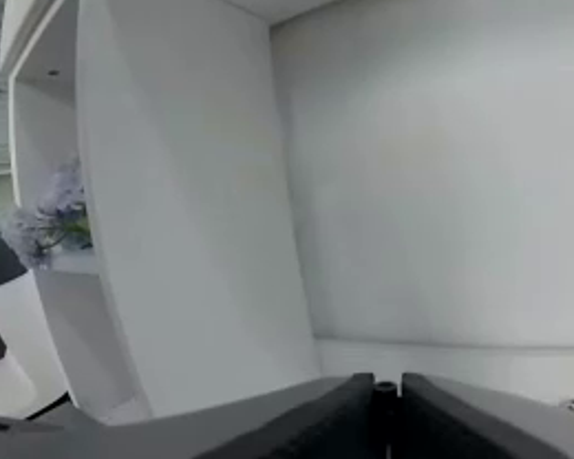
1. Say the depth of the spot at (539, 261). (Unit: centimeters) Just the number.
27.2
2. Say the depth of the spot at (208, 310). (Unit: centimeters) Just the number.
32.0
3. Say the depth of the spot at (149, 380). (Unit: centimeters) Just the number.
26.6
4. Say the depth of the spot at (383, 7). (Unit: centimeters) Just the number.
32.3
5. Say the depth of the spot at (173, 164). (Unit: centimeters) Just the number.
29.9
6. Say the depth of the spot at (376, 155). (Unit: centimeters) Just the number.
36.3
